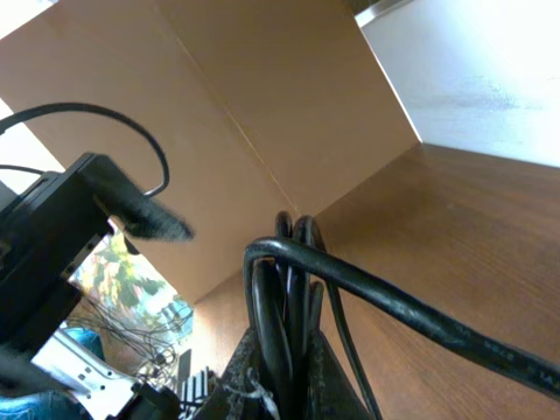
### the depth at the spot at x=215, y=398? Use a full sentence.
The spot at x=215, y=398 sits 61mm from the camera.

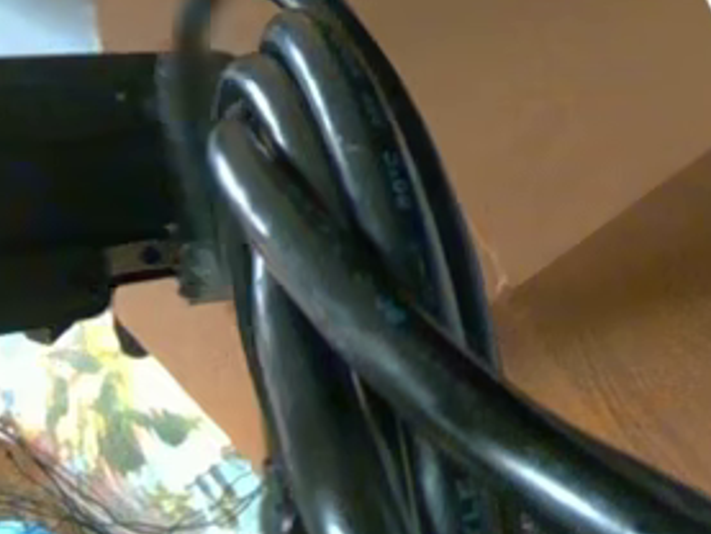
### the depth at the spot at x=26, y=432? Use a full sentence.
The spot at x=26, y=432 sits 2661mm from the camera.

